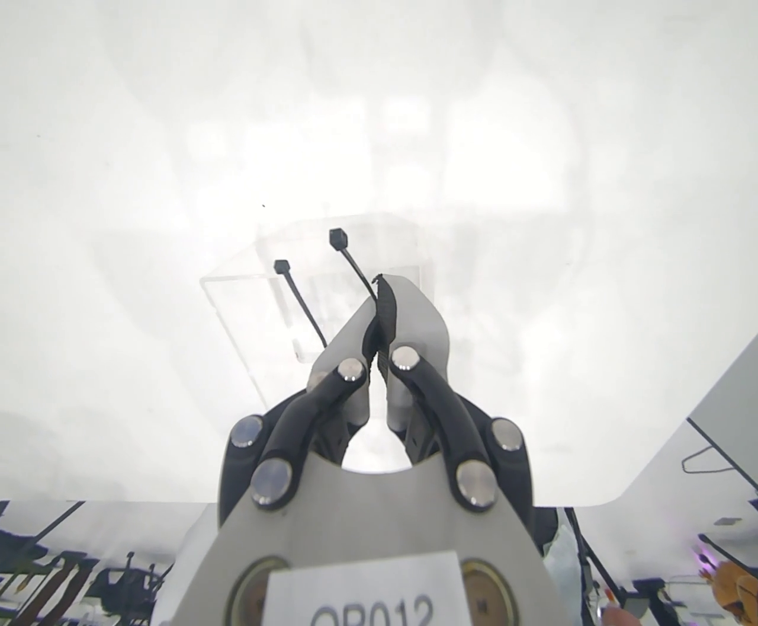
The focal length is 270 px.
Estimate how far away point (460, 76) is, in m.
0.10
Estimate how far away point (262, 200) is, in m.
0.13
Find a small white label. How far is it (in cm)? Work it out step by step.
Position in the image: (419, 590)
Opposite edges: (267, 588), (463, 588)
Size in pixels = 463 - 267 = 196 px
Real size ≈ 3.2 cm
Distance from the camera = focal length × real size / size in pixels = 270 × 3.2 / 196 = 4.4 cm
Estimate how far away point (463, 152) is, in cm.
11.2
